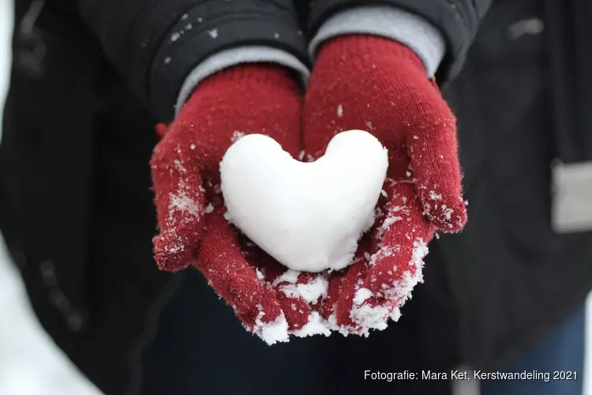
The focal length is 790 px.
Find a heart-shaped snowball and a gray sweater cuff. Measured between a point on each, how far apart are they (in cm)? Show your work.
Heart-shaped snowball: pixel (304, 198), depth ≈ 46.3 cm
Gray sweater cuff: pixel (237, 60), depth ≈ 51.6 cm
Difference in the image plane ≈ 10.0 cm
Depth difference = 51.6 − 46.3 = 5.3 cm
Total distance = √(difference in the image plane² + depth difference²) = √(10.0² + 5.3²) = 11.3 cm
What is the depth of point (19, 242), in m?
0.692
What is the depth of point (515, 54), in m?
0.662
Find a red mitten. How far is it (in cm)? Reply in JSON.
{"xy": [413, 167], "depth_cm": 46.0}
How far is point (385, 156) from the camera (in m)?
0.477
